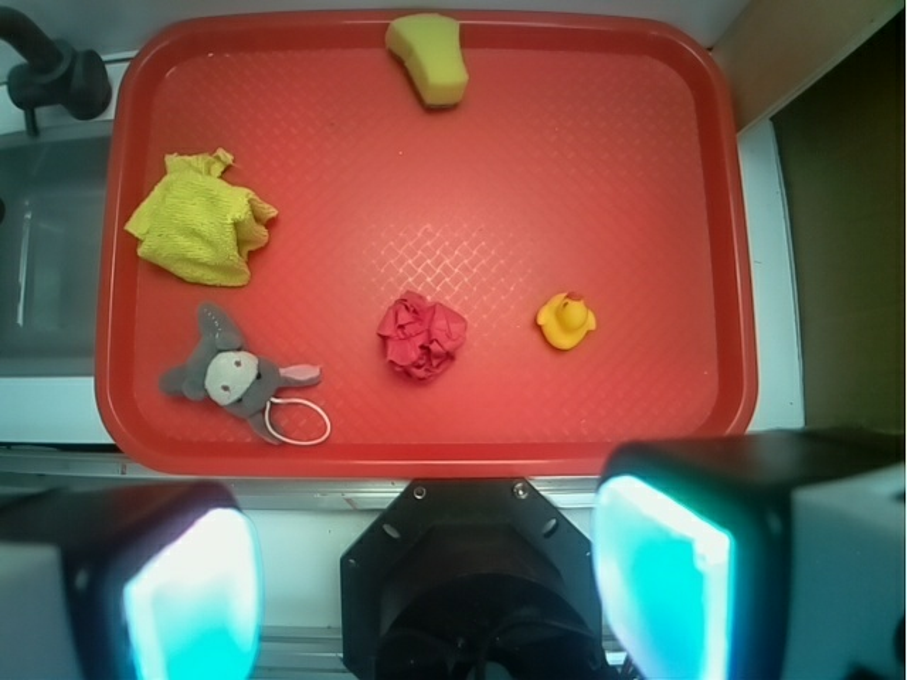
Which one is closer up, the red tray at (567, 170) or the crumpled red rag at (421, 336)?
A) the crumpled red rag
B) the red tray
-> A) the crumpled red rag
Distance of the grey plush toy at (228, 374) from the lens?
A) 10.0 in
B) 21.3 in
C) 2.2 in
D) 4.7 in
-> A) 10.0 in
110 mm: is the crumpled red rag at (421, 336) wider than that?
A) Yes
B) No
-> B) No
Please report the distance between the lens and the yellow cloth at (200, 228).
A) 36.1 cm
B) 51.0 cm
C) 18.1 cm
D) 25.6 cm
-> D) 25.6 cm
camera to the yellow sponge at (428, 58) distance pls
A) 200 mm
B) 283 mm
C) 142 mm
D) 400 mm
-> B) 283 mm
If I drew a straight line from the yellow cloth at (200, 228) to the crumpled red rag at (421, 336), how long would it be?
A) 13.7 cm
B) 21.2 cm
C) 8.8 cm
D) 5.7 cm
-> A) 13.7 cm
